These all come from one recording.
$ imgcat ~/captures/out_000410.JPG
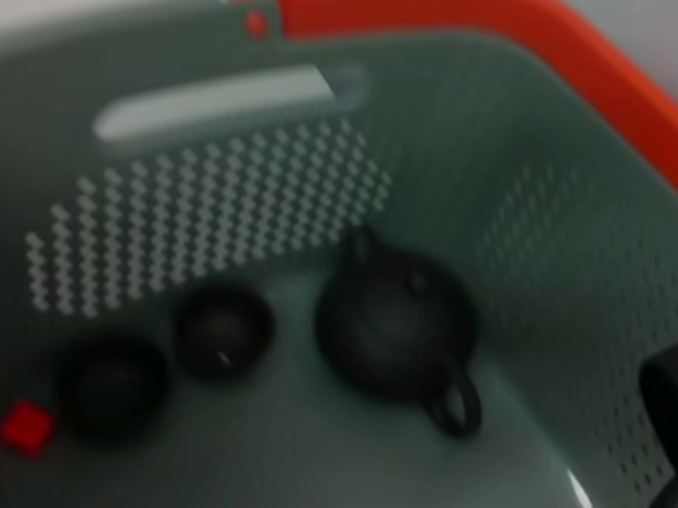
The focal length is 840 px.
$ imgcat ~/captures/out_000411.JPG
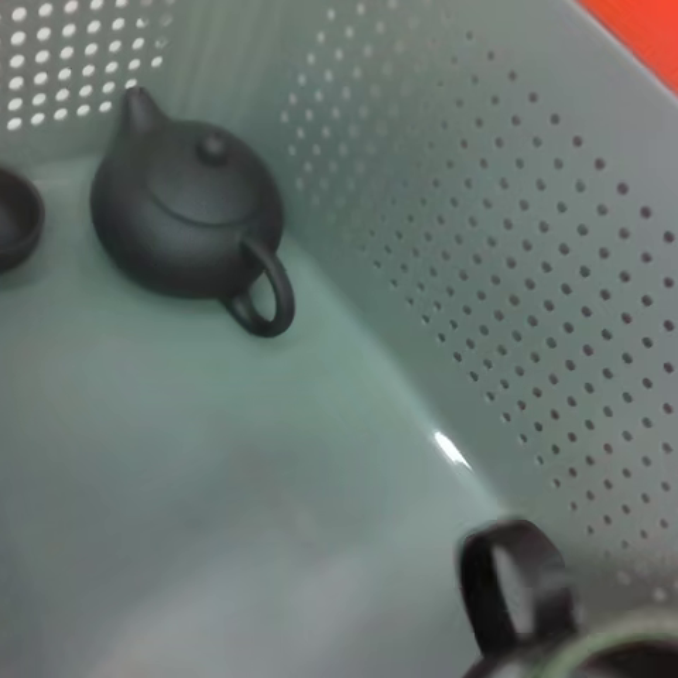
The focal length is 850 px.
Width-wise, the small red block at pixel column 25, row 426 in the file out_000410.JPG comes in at 0.8 inches.
